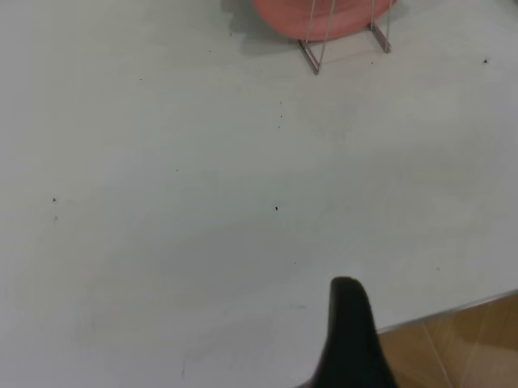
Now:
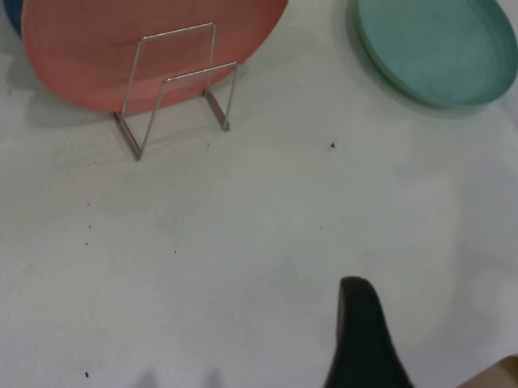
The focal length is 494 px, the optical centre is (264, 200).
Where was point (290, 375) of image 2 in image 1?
[441, 231]
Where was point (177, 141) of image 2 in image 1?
[347, 61]
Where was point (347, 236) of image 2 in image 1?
[499, 131]
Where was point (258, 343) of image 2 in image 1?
[412, 204]
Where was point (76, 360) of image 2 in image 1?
[270, 201]
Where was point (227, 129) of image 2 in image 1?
[388, 51]
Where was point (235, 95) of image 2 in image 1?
[395, 28]
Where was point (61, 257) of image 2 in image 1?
[262, 136]
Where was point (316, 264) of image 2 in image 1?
[467, 151]
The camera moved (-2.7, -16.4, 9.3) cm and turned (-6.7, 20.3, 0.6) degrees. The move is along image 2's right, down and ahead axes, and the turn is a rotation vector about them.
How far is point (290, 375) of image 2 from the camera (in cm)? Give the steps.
Same point in image 1: (441, 231)
Lens distortion: small
Without the rotation = (441, 231) rotated by (6.7, -20.3, -0.6) degrees = (259, 172)
Disparity in y = 172 - 375 = -203 px
Pixels from centre = 172 - 200 = -28 px
Depth = (focal length · move down - pixels from centre · move ahead) / disparity = (494 · (-16.4) - (-28) · 9.3) / (-203) = (-8101.6 - (-260.4)) / (-203) = -7841.2 / (-203) = 38.6 cm
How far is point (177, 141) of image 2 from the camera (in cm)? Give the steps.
Same point in image 1: (347, 61)
Lens distortion: small
Without the rotation = (347, 61) rotated by (6.7, -20.3, -0.6) degrees = (168, -5)
Disparity in y = -5 - 141 = -146 px
Pixels from centre = -5 - 200 = -205 px
Depth = (focal length · move down - pixels from centre · move ahead) / disparity = (494 · (-16.4) - (-205) · 9.3) / (-146) = (-8101.6 - (-1906.5)) / (-146) = -6195.1 / (-146) = 42.4 cm
